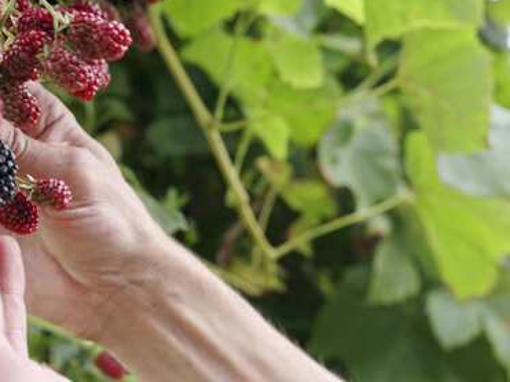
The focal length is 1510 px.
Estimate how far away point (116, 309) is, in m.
0.701
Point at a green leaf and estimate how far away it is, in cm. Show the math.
Location: (448, 87)
Edges: (432, 30), (468, 151)
Apparent span = √((468 - 432)² + (151 - 30)²) = 126 px
Real span ≈ 7.4 cm
Distance = focal length · real span / apparent span = 1510 · 7.4 / 126 = 88.7 cm
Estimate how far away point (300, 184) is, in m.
1.079
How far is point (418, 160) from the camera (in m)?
1.019
